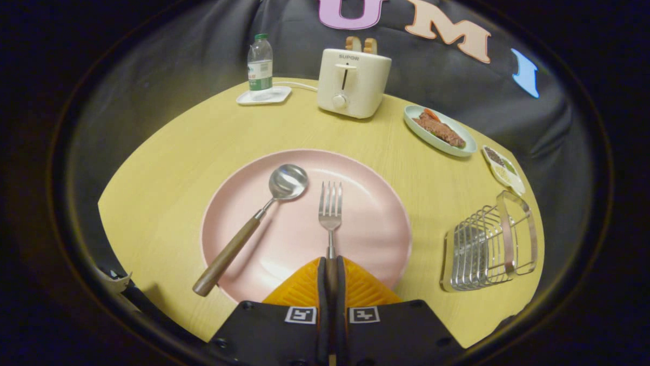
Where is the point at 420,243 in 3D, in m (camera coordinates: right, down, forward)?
(0.116, 0.085, 0.183)

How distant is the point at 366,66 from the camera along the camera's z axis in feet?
0.796

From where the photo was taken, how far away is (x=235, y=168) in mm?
242

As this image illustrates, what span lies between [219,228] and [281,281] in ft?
0.296

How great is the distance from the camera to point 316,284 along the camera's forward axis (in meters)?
0.094

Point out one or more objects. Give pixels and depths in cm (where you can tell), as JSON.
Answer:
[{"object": "wire cutlery holder", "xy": [490, 245]}, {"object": "water bottle", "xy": [260, 64]}, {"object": "small condiment dish", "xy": [503, 168]}, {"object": "fork", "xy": [330, 213], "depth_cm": 19.4}, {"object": "pink plate", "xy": [374, 226], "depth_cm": 18.6}, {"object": "metal spoon", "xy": [255, 222], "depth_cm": 15.6}]

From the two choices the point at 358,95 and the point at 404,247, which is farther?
the point at 358,95

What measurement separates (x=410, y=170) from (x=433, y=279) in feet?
0.637

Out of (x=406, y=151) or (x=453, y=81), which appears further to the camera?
(x=453, y=81)

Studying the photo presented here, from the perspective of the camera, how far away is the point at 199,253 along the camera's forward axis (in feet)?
0.511

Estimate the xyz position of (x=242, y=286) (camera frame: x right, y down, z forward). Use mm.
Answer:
(-80, 110, 126)

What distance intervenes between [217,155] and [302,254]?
0.232 m

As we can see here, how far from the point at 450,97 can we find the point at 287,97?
593 millimetres

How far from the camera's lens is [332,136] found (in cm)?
30.7

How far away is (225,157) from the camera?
25.6 centimetres

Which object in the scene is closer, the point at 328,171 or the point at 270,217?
the point at 270,217

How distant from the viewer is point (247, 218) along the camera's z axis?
183mm

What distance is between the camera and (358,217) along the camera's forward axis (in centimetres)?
19.5
